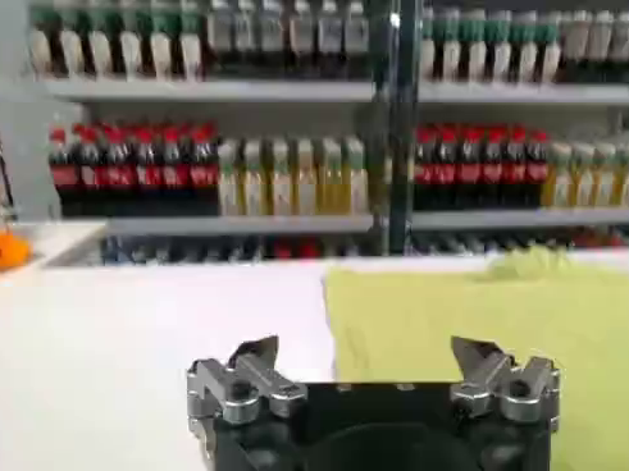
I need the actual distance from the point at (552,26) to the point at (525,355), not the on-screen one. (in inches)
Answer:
43.2 inches.
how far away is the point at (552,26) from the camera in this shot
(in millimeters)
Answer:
1139 millimeters.
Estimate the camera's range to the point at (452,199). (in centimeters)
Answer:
123.3 centimeters.
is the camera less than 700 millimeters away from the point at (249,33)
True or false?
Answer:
False.
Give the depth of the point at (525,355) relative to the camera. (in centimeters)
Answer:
43.2 centimeters.
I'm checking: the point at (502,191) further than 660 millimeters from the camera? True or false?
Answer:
True.
